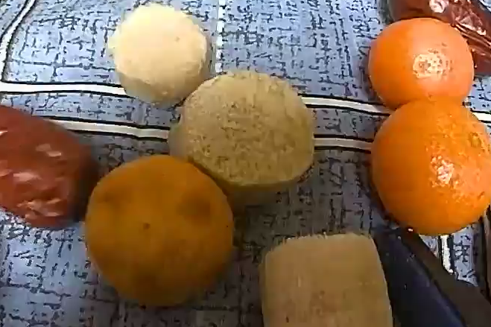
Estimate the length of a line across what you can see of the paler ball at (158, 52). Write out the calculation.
True span ≈ 2.9 cm
Edges: (121, 84), (197, 20)
Span in the image = √((197 - 121)² + (84 - 20)²) = 99 px
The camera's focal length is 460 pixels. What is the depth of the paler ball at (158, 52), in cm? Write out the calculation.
Depth = focal length × true span / span in the image = 460 × 2.9 / 99 = 13.5 cm
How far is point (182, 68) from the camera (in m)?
0.126
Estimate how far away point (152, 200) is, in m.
0.090
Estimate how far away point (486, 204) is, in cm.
9.4
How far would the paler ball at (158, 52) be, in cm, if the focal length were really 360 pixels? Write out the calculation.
Depth = focal length × true span / span in the image = 360 × 2.9 / 99 = 10.5 cm
